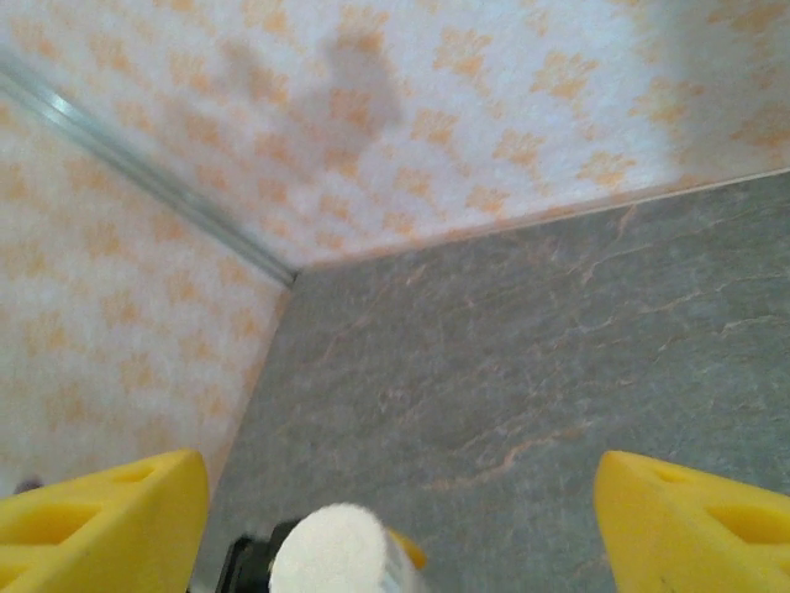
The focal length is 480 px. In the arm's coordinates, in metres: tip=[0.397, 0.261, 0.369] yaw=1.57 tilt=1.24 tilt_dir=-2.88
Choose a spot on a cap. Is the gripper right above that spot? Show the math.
Cap: pixel (330, 556)
Going straight down, the gripper lands: below the image
Offset right in the image ≈ -0.067 m
Offset up in the image ≈ 0.002 m
Image right, in the arm's axes = (cos(yaw), sin(yaw)) = (cos(1.57), sin(1.57)) = (0.001, 1.000)
Image up, in the arm's axes = (-sin(yaw), cos(yaw)) = (-1.000, 0.001)
Move = offset right · image right + offset up · image up = -0.067 · (0.001, 1.000) + 0.002 · (-1.000, 0.001) = (-0.002, -0.067) m
Target = tip + move = (0.397, 0.261) + (-0.002, -0.067) = (0.395, 0.194) m
Length of the move = √((-0.002)² + (-0.067)²) = 0.067 m
Lined up (within 0.02 m)? 0.067 ≥ 0.02, so no
